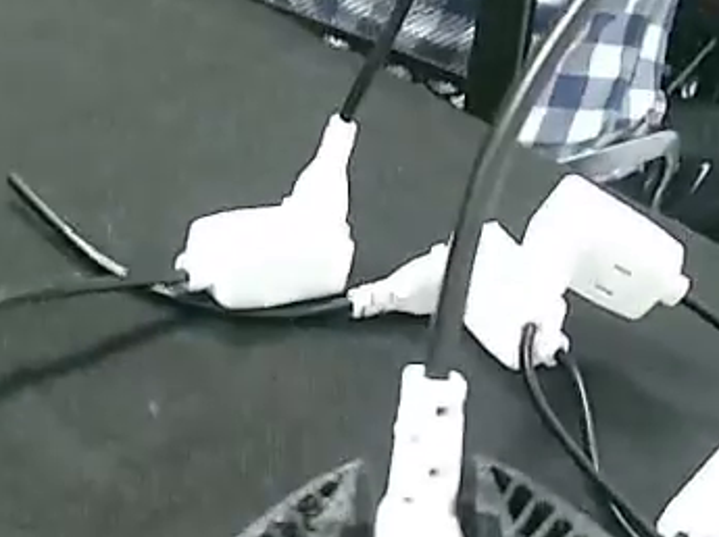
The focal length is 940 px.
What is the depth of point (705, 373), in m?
0.36
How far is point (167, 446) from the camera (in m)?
0.26
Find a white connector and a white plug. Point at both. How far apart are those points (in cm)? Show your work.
White connector: pixel (282, 254), depth ~ 30.3 cm
White plug: pixel (592, 244), depth ~ 30.7 cm
Difference across the image ~ 10.0 cm
Depth difference = 30.7 - 30.3 = 0.4 cm
Total distance = sqrt(difference across the image**2 + depth difference**2) = sqrt(10.0**2 + 0.4**2) = 10.0 cm
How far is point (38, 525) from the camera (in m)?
0.23
